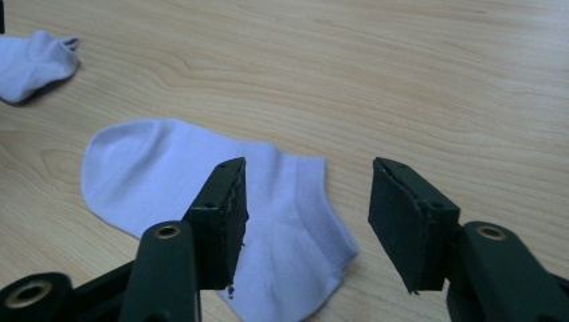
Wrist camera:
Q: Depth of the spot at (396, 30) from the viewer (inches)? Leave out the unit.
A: 10.0
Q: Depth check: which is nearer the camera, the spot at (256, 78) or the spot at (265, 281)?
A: spot at (265, 281)
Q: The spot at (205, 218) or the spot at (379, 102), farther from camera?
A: spot at (379, 102)
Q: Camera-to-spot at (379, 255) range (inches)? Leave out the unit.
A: 5.6
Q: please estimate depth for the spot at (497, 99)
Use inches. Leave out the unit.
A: 7.7
